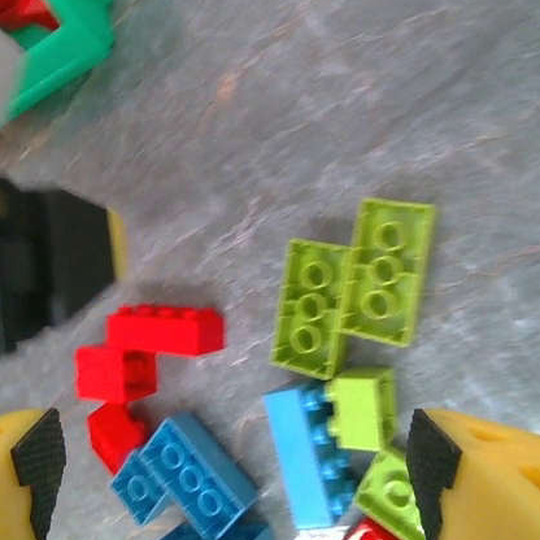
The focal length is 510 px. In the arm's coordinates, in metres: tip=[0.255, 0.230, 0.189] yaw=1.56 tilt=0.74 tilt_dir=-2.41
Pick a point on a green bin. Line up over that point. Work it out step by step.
Green bin: pixel (65, 25)
Spot straight below the gripper: (425, 334)
Offset right in the picture ≈ -0.190 m
Offset up in the picture ≈ 0.179 m
Picture right, in the arm's axes = (cos(yaw), sin(yaw)) = (cos(1.56), sin(1.56)) = (0.011, 1.000)
Picture up, in the arm's axes = (-sin(yaw), cos(yaw)) = (-1.000, 0.011)
Move = offset right * picture right + offset up * picture up = -0.190 * (0.011, 1.000) + 0.179 * (-1.000, 0.011) = (-0.181, -0.188) m
Goal = tip + move = (0.255, 0.230) + (-0.181, -0.188) = (0.074, 0.042) m
Length of the move = sqrt((-0.181)^2 + (-0.188)^2) = 0.261 m
Lined up to begin with (within 0.02 m)? 0.261 >= 0.02, so no
